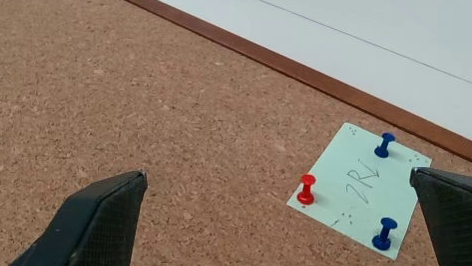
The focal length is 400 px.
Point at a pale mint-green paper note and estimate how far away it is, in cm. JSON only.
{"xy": [359, 191], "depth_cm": 18.5}
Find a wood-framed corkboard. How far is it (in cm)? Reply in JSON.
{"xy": [127, 157], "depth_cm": 18.3}
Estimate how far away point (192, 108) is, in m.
0.217
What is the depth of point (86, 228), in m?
0.069
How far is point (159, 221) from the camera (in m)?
0.159
